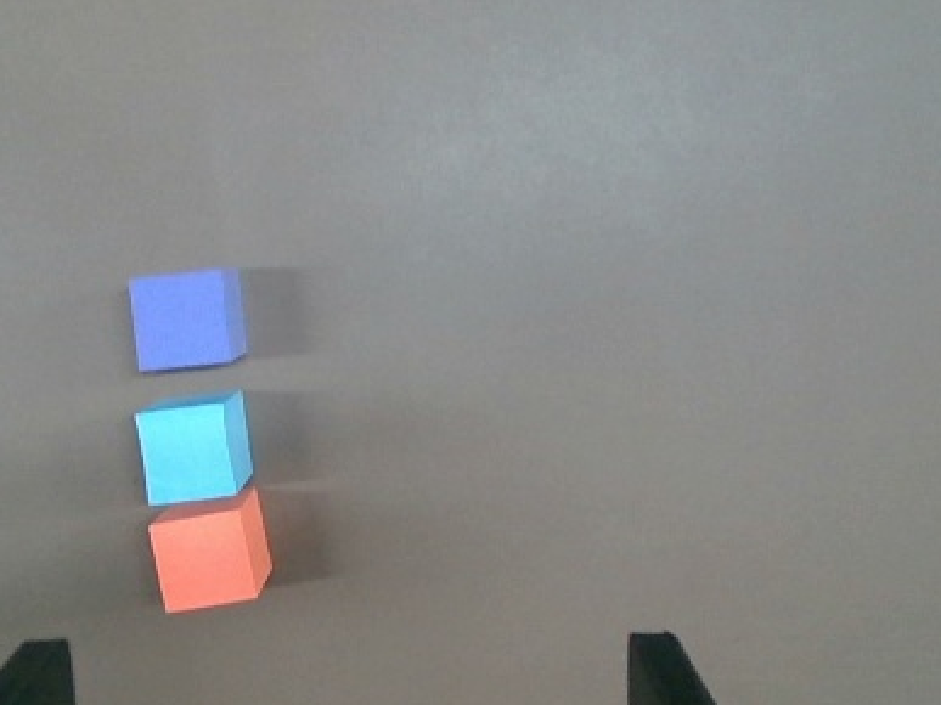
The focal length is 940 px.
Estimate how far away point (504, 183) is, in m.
0.650
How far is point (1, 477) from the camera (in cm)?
67.5
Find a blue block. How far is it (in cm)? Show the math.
Pixel: (195, 441)
Opposite edges: (189, 400), (201, 499)
Apparent size = √((201 − 189)² + (499 − 400)²) = 100 px
Actual size ≈ 6.5 cm
Depth = focal length × actual size ÷ apparent size = 940 × 6.5 ÷ 100 = 61.1 cm
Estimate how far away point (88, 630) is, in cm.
68.2
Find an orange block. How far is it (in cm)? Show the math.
Pixel: (210, 543)
Opposite edges: (201, 505), (224, 604)
Apparent size = √((224 − 201)² + (604 − 505)²) = 102 px
Actual size ≈ 6.7 cm
Depth = focal length × actual size ÷ apparent size = 940 × 6.7 ÷ 102 = 61.7 cm
